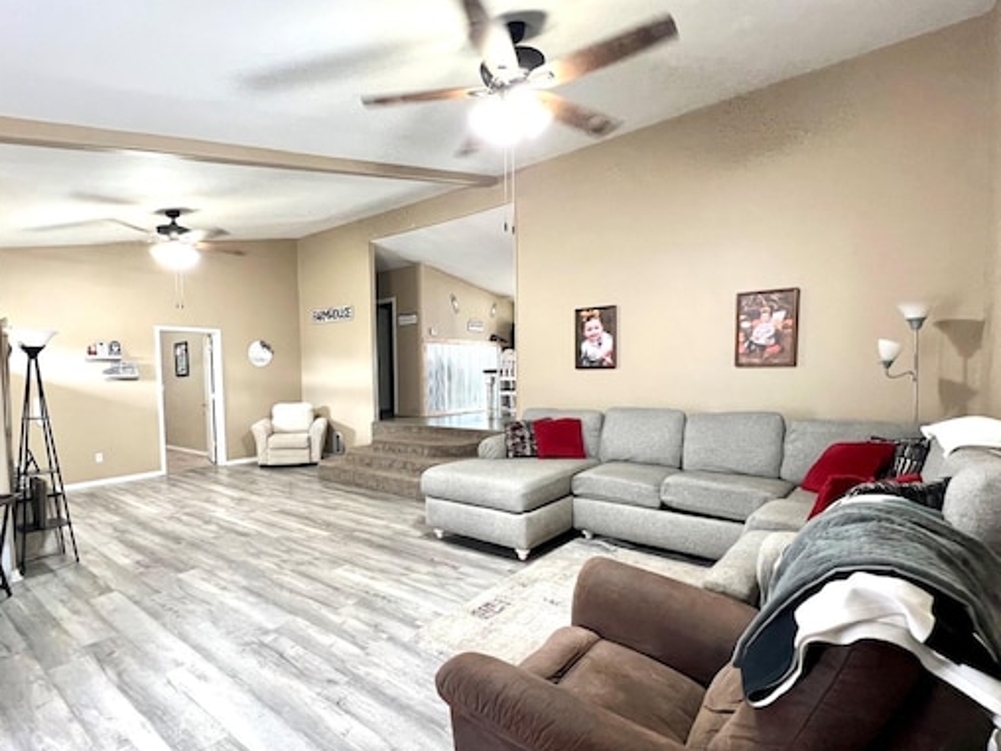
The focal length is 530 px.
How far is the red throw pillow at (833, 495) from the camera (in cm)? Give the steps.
Opposite edges: (807, 518), (864, 479)
Real size ≈ 34.7 cm
Size in the image = √((864 - 807)² + (518 - 479)²) = 69 px
Distance from the camera = focal length · real size / size in the image = 530 · 34.7 / 69 = 266.5 cm
